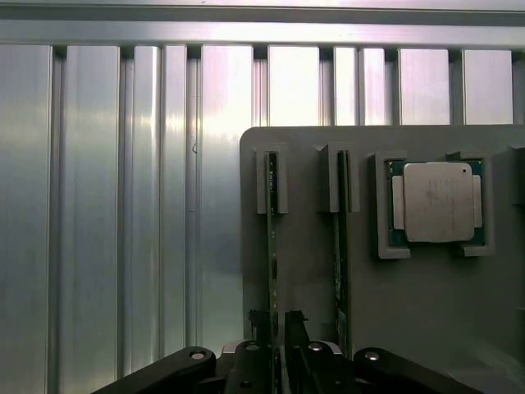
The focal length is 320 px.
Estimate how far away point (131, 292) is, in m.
0.187
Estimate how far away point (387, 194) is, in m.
0.175
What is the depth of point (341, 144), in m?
0.164
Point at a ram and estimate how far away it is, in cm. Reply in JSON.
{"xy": [271, 238], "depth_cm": 16.5}
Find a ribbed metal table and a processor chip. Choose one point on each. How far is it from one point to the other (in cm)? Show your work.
Ribbed metal table: at (123, 213), depth ≈ 18.9 cm
Processor chip: at (437, 201), depth ≈ 17.1 cm
Gap in the image plane ≈ 17.5 cm
Depth gap = 18.9 − 17.1 = 1.8 cm
Total distance = √(gap in the image plane² + depth gap²) = √(17.5² + 1.8²) = 17.6 cm
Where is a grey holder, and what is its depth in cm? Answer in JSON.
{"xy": [305, 246], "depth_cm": 18.1}
